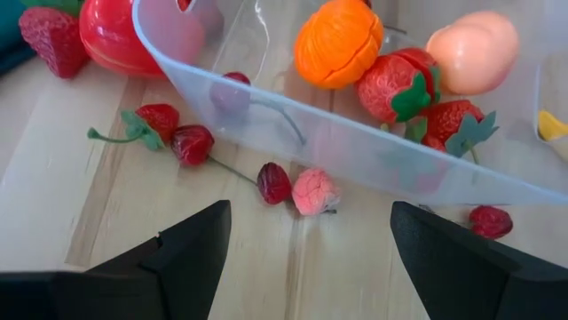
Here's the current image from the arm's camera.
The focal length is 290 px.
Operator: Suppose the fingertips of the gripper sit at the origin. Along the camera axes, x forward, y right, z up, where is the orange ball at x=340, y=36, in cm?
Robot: 4.2, 1.8, 8.6
